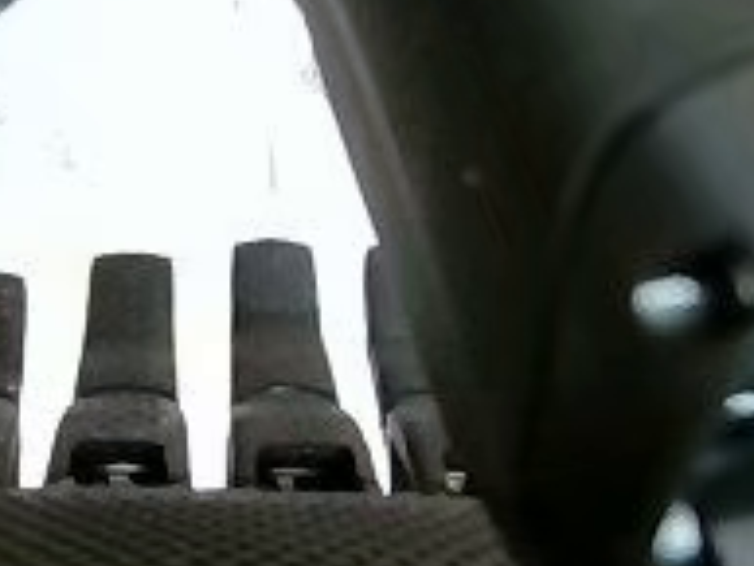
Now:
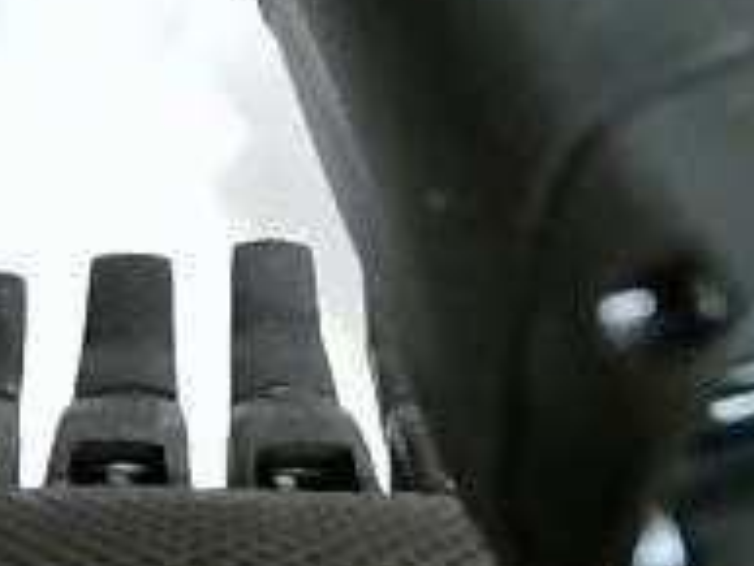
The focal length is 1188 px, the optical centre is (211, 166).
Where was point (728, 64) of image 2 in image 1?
on the gripper
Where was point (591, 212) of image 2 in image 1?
on the gripper
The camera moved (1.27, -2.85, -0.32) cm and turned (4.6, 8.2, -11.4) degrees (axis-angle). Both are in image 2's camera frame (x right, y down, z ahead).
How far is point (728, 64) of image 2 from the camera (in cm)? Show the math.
Same point in image 1: it moves with the camera, so can't triangulate
Depth ≈ 5.2 cm
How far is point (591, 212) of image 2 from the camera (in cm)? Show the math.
Same point in image 1: it moves with the camera, so can't triangulate
Depth ≈ 5.3 cm
